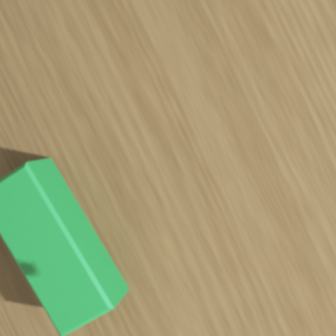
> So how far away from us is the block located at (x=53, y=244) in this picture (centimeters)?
Maybe 22.6 centimeters.
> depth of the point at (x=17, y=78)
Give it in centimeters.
Maybe 25.4 centimeters.
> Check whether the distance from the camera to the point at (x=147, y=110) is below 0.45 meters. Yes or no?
yes
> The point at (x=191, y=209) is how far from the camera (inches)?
About 9.6 inches from the camera.
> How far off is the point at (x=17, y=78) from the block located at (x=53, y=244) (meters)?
Roughly 0.085 meters in a straight line.
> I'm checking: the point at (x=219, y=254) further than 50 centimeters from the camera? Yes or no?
no
